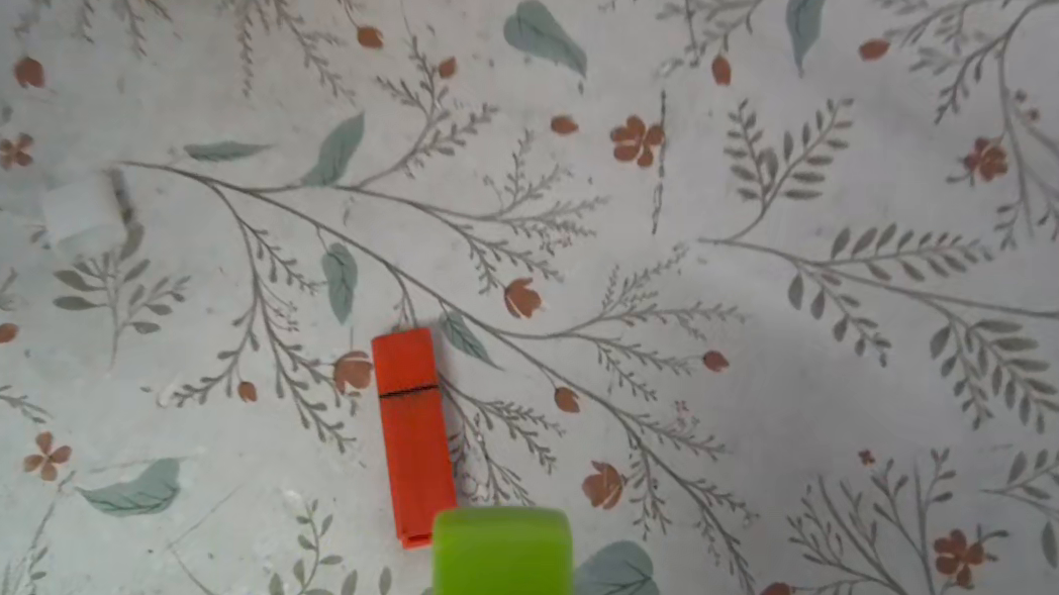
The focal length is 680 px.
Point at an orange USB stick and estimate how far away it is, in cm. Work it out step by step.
Position in the image: (403, 354)
Opposite edges: (400, 333), (430, 541)
Apparent size = sqrt((430 - 400)^2 + (541 - 333)^2) = 210 px
Physical size ≈ 5.4 cm
Depth = focal length * physical size / apparent size = 680 * 5.4 / 210 = 17.5 cm
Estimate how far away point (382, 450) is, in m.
0.193
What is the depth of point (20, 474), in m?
0.192
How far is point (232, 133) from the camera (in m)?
0.218
